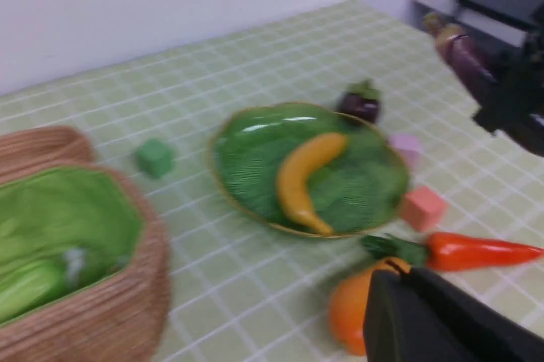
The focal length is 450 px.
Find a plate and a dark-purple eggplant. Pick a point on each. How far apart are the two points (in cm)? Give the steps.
Plate: pixel (359, 185), depth ≈ 59.5 cm
Dark-purple eggplant: pixel (359, 103), depth ≈ 63.3 cm
Offset across the image ≈ 11.4 cm
Depth offset = 63.3 - 59.5 = 3.8 cm
Total distance = sqrt(offset across the image^2 + depth offset^2) = sqrt(11.4^2 + 3.8^2) = 12.0 cm
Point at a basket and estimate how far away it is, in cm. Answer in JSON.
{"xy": [102, 325], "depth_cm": 33.3}
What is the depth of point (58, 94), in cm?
73.8
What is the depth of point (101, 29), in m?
0.748
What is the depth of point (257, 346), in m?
0.440
